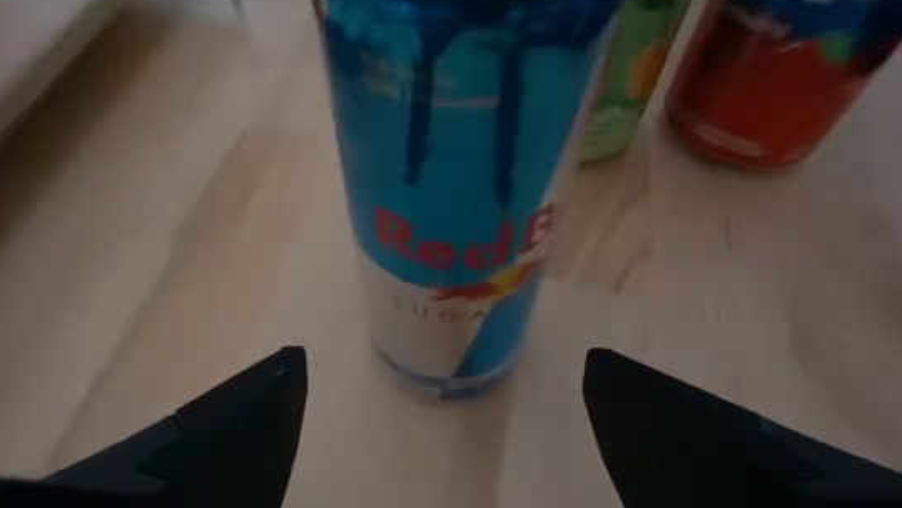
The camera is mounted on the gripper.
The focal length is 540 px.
Suppose the frame gets spun around a half turn. Would the green can seen at (625,81) then be to the left or right of the red can seen at (800,34)? -> right
If the red can seen at (800,34) is pushed straight away from the slim blue-and-silver can seen at (461,52), which way does the red can seen at (800,34) slide in the image, left or right? -> right
From the camera's viewpoint, on which side of the slim blue-and-silver can seen at (461,52) is the green can seen at (625,81) not located: left or right? -> left
